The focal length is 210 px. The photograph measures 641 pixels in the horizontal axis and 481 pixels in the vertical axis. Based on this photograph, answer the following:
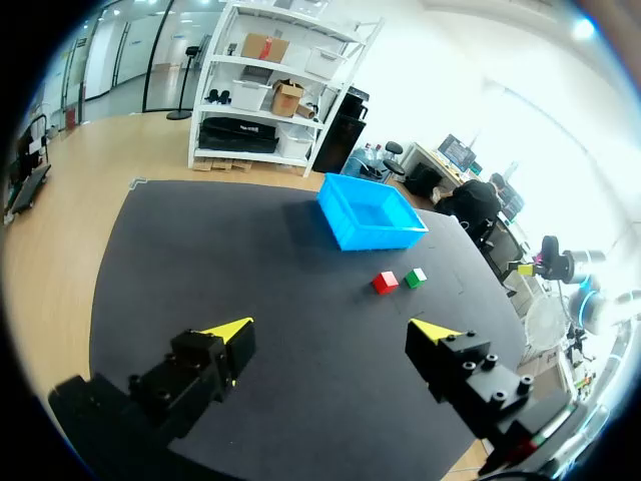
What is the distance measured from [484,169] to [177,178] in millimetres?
3977

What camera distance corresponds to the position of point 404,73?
170.5cm

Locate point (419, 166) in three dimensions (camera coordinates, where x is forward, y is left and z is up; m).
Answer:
(2.730, -1.296, 1.141)

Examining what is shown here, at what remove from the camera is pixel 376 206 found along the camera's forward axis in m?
0.57

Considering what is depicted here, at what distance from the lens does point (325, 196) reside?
17.71 inches

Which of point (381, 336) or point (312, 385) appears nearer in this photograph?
point (312, 385)

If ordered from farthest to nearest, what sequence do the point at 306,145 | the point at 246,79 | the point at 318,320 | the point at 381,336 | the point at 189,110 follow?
the point at 189,110 → the point at 306,145 → the point at 246,79 → the point at 381,336 → the point at 318,320

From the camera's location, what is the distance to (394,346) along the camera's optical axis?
1.001 ft

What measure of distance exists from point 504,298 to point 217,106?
2.02m

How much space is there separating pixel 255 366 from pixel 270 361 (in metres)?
0.02

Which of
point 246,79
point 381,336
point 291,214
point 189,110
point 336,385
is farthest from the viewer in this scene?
point 189,110

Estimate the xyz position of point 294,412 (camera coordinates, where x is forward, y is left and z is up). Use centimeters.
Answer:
(18.7, 4.1, -19.5)

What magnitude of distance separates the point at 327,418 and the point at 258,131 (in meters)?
1.97

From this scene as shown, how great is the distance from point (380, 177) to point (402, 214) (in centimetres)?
179.1

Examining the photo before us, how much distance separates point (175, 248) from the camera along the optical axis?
251mm

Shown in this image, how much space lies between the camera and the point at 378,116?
207.0 centimetres

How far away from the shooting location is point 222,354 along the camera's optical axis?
6.8 cm

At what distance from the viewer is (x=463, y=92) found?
1966 millimetres

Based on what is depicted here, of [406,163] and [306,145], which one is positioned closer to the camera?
[306,145]

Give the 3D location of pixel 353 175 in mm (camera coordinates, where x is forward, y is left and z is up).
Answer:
(2265, -256, 776)

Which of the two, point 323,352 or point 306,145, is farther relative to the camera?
point 306,145

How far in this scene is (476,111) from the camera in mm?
2226

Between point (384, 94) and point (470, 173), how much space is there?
1688 mm
